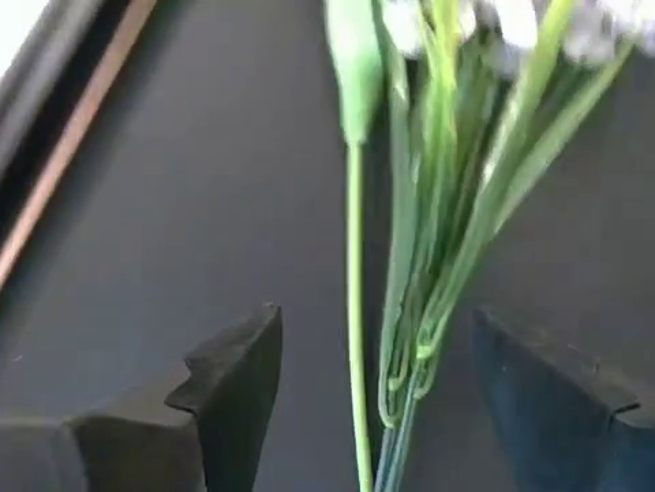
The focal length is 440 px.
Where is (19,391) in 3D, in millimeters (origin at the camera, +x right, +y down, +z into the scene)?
(-109, 52, 158)

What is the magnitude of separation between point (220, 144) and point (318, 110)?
3.8 cm

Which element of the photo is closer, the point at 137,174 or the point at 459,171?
the point at 459,171

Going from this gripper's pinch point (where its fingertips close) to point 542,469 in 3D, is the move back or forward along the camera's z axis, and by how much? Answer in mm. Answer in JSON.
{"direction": "back", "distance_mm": 37}

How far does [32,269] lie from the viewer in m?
0.163

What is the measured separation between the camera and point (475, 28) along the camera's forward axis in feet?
0.418

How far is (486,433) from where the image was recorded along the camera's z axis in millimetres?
144

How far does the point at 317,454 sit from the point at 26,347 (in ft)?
0.361

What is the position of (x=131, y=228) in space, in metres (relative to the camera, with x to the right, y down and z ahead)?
(-0.070, -0.006, 0.161)

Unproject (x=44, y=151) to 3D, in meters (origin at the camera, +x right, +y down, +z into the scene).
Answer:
(-0.103, -0.035, 0.164)

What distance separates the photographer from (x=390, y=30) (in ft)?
0.452

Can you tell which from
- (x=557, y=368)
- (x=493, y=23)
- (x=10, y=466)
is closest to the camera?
(x=10, y=466)

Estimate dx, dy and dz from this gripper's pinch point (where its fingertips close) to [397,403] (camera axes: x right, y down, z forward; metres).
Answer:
(0.008, 0.029, 0.027)

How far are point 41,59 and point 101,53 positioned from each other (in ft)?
0.065

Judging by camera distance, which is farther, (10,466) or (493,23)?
(493,23)

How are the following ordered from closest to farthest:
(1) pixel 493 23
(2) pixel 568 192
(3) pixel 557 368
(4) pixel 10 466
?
(4) pixel 10 466 < (3) pixel 557 368 < (1) pixel 493 23 < (2) pixel 568 192

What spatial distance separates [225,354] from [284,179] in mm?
94

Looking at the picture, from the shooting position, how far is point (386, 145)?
15.4 centimetres

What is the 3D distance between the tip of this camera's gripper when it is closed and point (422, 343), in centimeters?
2.9

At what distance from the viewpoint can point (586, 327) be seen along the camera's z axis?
144 millimetres

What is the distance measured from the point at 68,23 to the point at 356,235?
12.9 centimetres

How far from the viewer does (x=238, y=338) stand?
0.272ft

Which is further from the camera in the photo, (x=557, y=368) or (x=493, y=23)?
(x=493, y=23)

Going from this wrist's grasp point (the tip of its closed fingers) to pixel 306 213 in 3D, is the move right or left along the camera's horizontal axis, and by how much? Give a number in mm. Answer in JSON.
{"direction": "left", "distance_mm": 21}

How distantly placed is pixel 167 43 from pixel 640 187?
0.179 meters

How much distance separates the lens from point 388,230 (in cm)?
15.3

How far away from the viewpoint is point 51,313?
0.160 m
